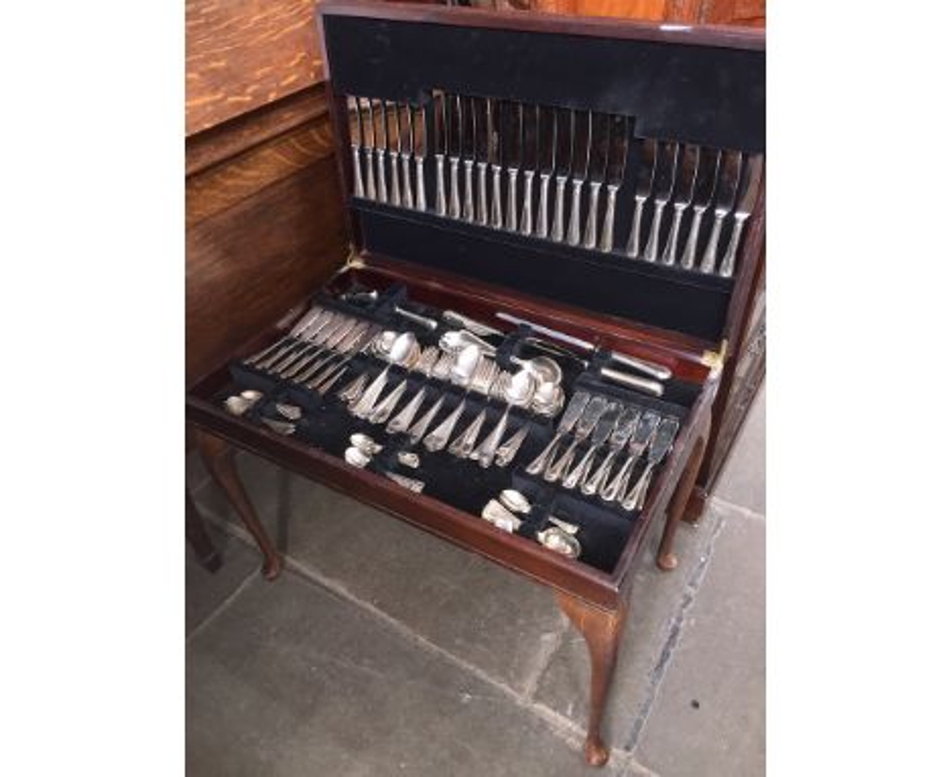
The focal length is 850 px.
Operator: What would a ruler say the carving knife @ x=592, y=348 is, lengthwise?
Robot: About 0.29 metres
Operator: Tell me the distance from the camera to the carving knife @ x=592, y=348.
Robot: About 1.38 metres
